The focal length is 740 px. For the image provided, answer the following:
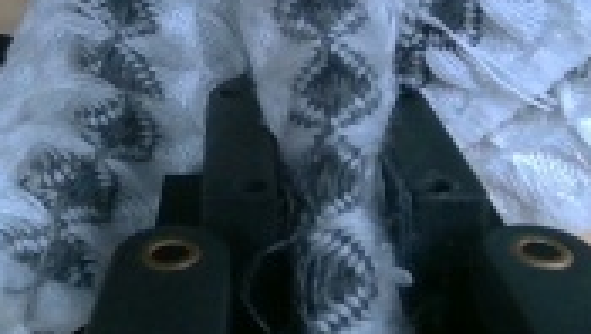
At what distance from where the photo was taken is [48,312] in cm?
7.8

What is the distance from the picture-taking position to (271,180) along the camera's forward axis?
75 millimetres

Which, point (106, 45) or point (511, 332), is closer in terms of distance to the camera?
point (511, 332)

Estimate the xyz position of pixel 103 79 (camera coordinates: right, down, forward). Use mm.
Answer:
(-23, -10, 85)

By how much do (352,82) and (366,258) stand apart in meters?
0.018

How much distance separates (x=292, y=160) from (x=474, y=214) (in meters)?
0.019

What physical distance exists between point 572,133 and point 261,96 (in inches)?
1.57

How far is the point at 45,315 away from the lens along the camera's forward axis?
0.078 meters

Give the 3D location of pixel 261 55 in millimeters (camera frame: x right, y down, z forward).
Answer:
(-4, -12, 80)

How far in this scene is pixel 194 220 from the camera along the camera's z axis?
7.9 cm

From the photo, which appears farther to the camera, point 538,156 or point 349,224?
point 538,156

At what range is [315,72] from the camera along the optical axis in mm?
77

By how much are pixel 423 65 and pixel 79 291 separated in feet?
0.155

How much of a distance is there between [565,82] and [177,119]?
1.89 inches

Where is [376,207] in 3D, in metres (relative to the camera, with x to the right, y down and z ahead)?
(0.008, 0.004, 0.076)

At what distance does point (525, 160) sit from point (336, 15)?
0.110 ft

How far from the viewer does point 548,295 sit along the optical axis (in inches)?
2.51

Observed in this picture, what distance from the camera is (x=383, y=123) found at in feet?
0.260

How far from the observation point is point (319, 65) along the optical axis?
0.077m

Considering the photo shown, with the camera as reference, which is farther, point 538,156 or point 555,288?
point 538,156

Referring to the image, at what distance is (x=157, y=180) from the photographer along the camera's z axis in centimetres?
8.5
